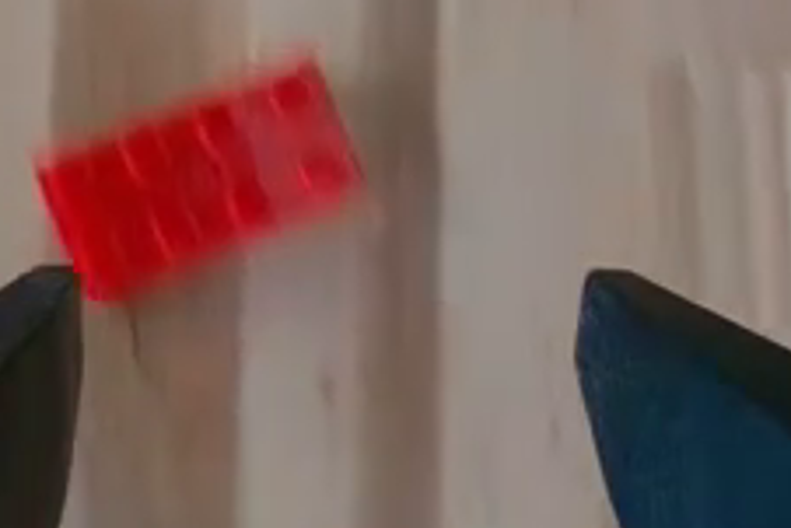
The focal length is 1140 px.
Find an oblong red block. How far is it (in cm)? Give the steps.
Location: (197, 176)
Opposite edges: (56, 240), (342, 126)
Size in pixels = √((342 - 56)² + (240 - 126)²) = 308 px
Physical size ≈ 6.5 cm
Depth = focal length × physical size / size in pixels = 1140 × 6.5 / 308 = 24.1 cm
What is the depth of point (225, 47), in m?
0.267
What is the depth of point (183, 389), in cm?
25.6
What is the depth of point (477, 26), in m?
0.267
